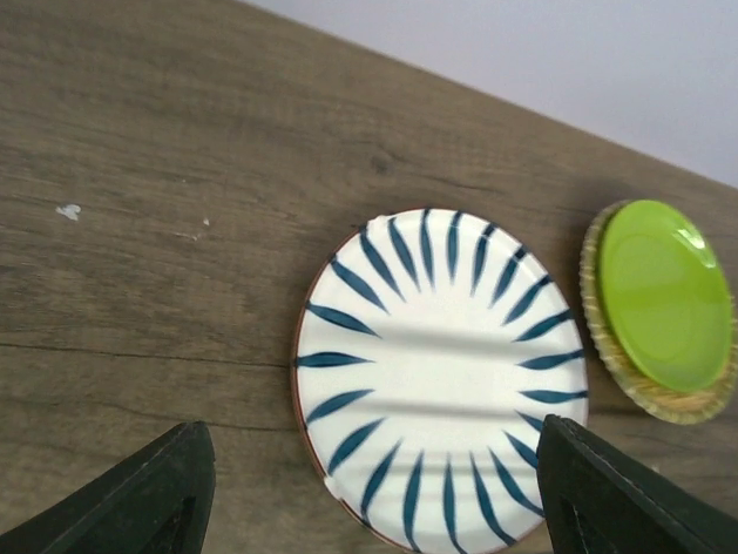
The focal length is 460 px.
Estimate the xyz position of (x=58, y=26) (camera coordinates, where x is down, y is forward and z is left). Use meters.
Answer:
(-0.134, 0.245, 0.166)

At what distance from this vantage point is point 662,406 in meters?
0.326

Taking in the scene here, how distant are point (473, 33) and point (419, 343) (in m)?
0.220

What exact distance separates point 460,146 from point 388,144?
0.061 meters

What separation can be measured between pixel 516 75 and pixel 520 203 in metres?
0.101

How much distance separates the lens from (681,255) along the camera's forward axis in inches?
15.11

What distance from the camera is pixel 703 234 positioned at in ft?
1.454

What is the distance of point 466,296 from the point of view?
29.9cm

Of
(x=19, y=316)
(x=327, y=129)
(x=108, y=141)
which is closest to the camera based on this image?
(x=19, y=316)

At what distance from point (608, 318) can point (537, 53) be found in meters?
0.199

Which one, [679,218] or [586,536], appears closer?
[586,536]

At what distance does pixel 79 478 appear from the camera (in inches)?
7.82

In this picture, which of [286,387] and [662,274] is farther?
[662,274]

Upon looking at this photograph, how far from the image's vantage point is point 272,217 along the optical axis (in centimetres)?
26.7

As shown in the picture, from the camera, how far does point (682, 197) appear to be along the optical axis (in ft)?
1.459

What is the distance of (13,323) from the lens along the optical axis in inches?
8.01

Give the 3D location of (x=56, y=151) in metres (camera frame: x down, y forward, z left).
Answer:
(-0.062, 0.229, 0.156)

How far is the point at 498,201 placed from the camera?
34.3 cm

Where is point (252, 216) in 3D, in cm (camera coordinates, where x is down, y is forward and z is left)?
(-3.4, 26.2, 6.6)

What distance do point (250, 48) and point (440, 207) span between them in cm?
16.0

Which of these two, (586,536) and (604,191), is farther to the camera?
(604,191)

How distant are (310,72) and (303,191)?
8.8 centimetres

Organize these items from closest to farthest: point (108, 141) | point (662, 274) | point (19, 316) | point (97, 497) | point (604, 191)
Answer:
1. point (97, 497)
2. point (19, 316)
3. point (108, 141)
4. point (662, 274)
5. point (604, 191)
